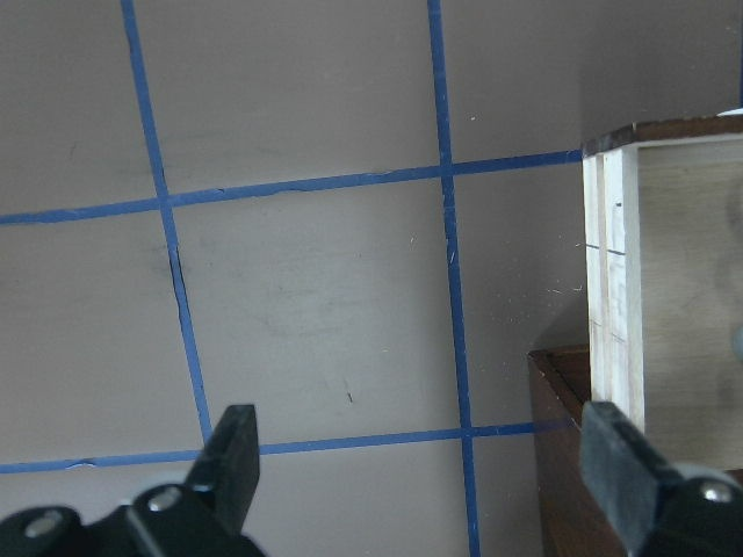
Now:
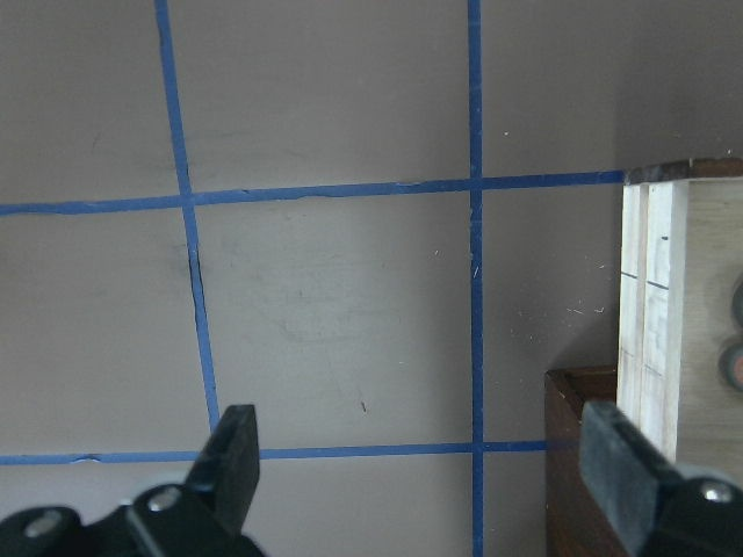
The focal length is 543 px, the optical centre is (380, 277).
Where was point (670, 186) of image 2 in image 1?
[619, 152]
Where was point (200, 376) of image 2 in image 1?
[187, 376]
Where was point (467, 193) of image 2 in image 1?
[438, 179]
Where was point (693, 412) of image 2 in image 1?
[667, 380]
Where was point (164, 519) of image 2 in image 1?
on the gripper
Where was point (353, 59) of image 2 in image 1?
[318, 54]
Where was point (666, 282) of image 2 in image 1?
[623, 248]
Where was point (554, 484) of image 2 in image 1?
[543, 465]
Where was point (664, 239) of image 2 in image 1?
[618, 206]
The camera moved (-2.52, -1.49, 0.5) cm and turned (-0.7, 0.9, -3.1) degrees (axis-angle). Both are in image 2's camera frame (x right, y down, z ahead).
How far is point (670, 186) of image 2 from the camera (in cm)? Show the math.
Same point in image 1: (619, 152)
Lens distortion: small
With the camera's turn undone = (619, 152) rotated by (0.7, -0.9, 3.1) degrees = (616, 159)
Shift in x = 616 − 670 = -54 px
Pixels from centre = 616 − 380 = 236 px
Depth = (focal length × move right − pixels from centre × move ahead) ÷ shift = (543 × (-2.52) − 236 × 0.5) ÷ (-54) = (-1368.36 − 118) ÷ (-54) = -1486.36 ÷ (-54) = 27.5 cm
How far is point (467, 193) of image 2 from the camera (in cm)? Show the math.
Same point in image 1: (438, 179)
Lens distortion: small
With the camera's turn undone = (438, 179) rotated by (0.7, -0.9, 3.1) degrees = (435, 175)
Shift in x = 435 − 467 = -32 px
Pixels from centre = 435 − 380 = 55 px
Depth = (focal length × move right − pixels from centre × move ahead) ÷ shift = (543 × (-2.52) − 55 × 0.5) ÷ (-32) = (-1368.36 − 27.5) ÷ (-32) = -1395.86 ÷ (-32) = 43.6 cm
